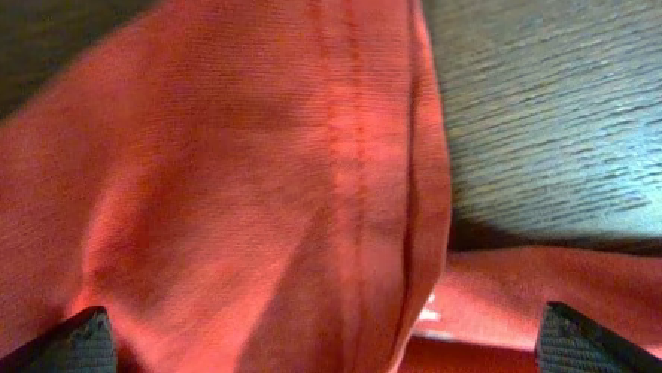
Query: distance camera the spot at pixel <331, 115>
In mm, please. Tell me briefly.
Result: That's 95 mm.
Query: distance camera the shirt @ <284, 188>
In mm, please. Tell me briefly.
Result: That's 101 mm.
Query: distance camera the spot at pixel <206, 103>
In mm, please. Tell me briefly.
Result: That's 94 mm.
